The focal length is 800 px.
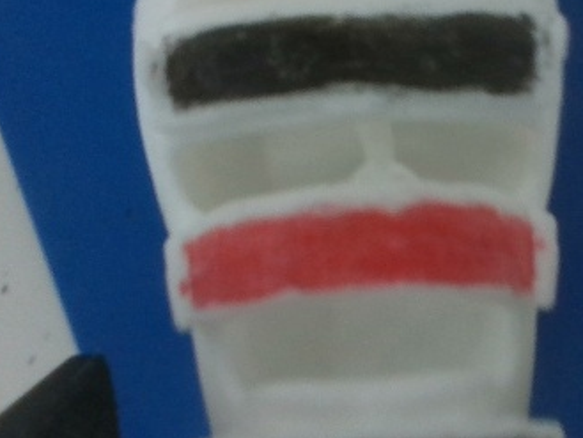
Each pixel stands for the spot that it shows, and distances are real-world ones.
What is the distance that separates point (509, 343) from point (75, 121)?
0.072m

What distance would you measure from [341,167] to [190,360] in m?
0.061

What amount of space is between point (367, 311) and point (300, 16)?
3.4 centimetres

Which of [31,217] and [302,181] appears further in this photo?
[31,217]

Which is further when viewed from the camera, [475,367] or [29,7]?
[29,7]

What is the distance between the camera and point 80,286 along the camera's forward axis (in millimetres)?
136

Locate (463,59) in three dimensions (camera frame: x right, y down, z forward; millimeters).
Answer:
(20, -18, 90)

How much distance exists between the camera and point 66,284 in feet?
0.444

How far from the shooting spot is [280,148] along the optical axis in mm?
93

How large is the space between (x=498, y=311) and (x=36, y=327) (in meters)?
0.080

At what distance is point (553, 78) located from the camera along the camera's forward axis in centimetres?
9.6

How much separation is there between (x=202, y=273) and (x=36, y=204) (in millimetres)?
46

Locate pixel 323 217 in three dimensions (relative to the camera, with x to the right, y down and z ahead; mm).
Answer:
(4, 0, 90)

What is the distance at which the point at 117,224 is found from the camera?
0.131 metres

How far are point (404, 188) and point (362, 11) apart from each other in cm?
2.0

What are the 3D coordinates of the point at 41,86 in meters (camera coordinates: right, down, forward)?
(-0.037, -0.020, 0.122)

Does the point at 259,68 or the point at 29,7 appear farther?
the point at 29,7

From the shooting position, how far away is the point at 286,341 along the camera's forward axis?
9.4 centimetres

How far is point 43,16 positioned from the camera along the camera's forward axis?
118 millimetres

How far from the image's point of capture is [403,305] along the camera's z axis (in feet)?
0.302

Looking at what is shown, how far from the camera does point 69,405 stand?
10.3cm
